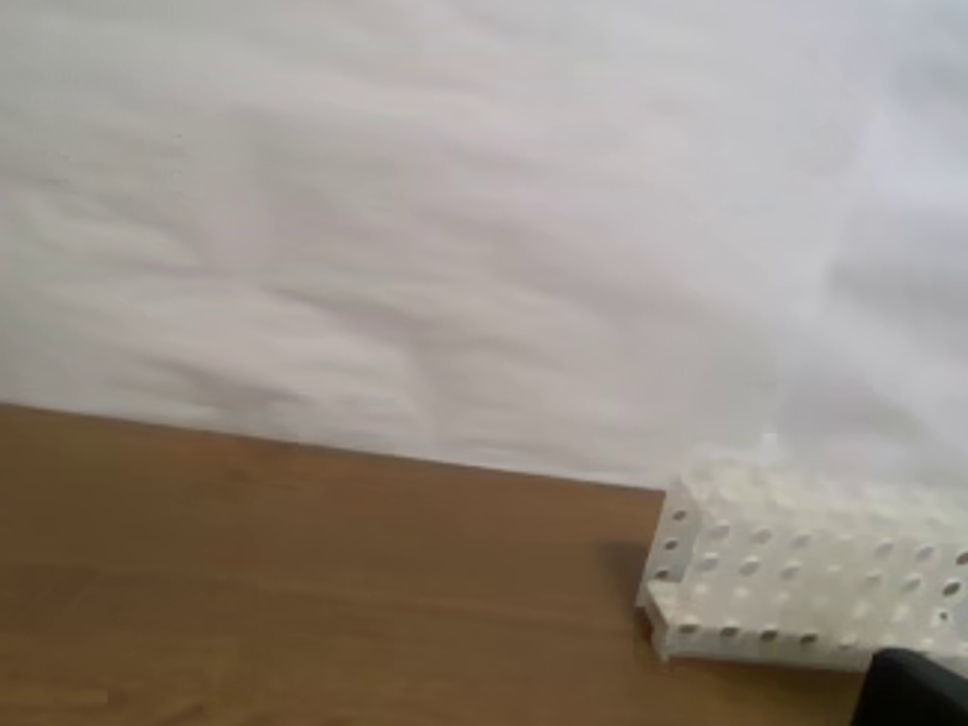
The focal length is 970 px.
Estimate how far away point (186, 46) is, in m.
0.57
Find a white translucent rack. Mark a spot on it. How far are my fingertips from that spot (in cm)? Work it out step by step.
Where the fingertips would meet: at (378, 708), depth: about 9.7 cm
White translucent rack: at (817, 572), depth: about 49.6 cm
Ahead = object depth - fingertip depth = 49.6 - 9.7 = 39.9 cm
Right of the fingertips: about 22.6 cm
Down from the fingertips: about 7.8 cm
Total distance = sqrt(ahead^2 + right^2 + down^2) = sqrt(39.9^2 + 22.6^2 + 7.8^2) = 46.5 cm
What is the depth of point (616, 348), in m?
0.64
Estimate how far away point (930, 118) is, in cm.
58.2
